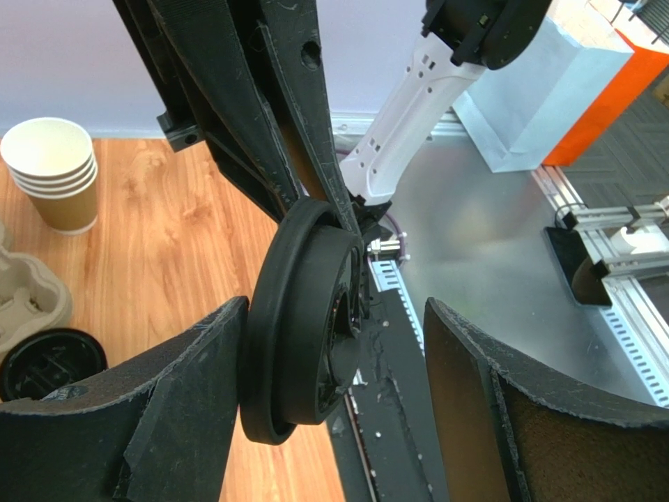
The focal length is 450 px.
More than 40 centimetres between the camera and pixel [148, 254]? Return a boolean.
True
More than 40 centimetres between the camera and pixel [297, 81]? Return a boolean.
False
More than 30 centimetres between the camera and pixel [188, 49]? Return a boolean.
False
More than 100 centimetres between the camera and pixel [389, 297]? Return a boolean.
False
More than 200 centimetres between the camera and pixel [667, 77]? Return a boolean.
True
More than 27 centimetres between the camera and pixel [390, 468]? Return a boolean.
True
